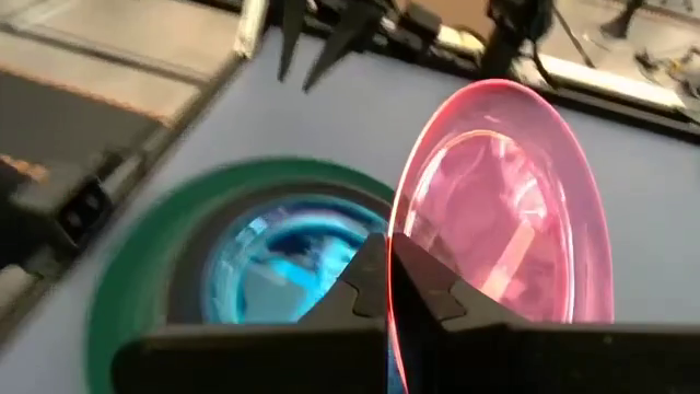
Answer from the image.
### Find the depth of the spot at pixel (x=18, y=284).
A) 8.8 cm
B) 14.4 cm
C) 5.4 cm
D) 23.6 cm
D

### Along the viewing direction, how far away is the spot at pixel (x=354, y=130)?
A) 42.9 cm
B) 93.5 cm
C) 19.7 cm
A

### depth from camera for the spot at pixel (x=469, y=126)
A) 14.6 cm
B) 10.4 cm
A

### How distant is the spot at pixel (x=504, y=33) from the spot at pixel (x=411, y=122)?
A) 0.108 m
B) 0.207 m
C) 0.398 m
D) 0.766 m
B

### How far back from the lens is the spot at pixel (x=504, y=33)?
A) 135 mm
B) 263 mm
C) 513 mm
C

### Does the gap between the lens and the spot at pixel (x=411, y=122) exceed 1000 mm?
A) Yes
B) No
B

